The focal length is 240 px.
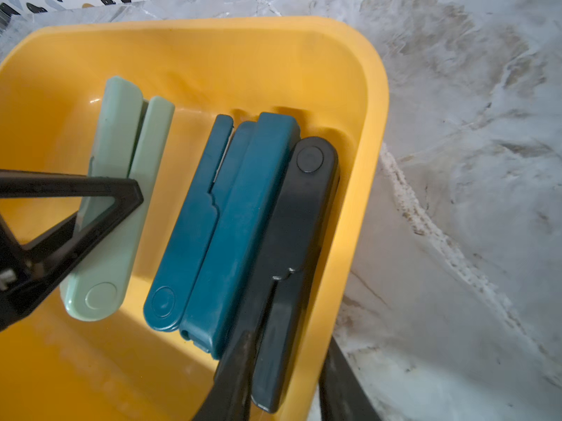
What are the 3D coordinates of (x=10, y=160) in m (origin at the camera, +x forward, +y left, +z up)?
(0.225, 0.252, 0.043)

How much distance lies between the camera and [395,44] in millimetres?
179

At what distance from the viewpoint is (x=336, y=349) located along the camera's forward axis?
80mm

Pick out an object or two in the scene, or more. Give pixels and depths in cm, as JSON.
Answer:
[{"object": "wall", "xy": [365, 183], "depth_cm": 8.6}]

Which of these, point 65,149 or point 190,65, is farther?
point 65,149

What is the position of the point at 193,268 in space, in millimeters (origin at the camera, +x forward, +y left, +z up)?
(133, 49, -30)

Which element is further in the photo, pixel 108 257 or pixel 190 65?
pixel 190 65

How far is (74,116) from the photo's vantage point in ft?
0.821

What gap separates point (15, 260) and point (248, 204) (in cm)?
9.9

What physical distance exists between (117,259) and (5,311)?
0.155 feet

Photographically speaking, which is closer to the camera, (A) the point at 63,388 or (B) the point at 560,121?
(B) the point at 560,121

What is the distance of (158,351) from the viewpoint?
0.170 m

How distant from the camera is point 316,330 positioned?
79 mm

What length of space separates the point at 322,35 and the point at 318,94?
3.3 cm

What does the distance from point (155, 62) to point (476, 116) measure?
223 millimetres

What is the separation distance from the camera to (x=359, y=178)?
8.7 cm

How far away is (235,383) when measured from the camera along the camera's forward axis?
6.8cm

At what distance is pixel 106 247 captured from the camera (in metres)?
0.136
